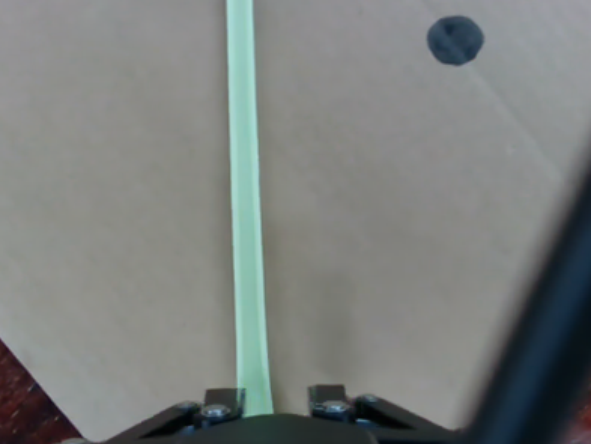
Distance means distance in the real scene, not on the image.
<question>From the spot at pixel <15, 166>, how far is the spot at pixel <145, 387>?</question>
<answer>~10.9 centimetres</answer>
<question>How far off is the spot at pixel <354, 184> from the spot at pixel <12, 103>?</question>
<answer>~14.9 centimetres</answer>
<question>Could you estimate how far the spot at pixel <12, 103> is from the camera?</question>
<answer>~28.6 centimetres</answer>
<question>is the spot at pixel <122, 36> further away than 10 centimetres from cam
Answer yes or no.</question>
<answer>Yes</answer>
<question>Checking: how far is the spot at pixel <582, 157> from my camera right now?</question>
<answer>~28.7 centimetres</answer>
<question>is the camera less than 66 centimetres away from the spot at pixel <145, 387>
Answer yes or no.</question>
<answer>Yes</answer>
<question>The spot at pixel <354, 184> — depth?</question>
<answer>~29.0 centimetres</answer>
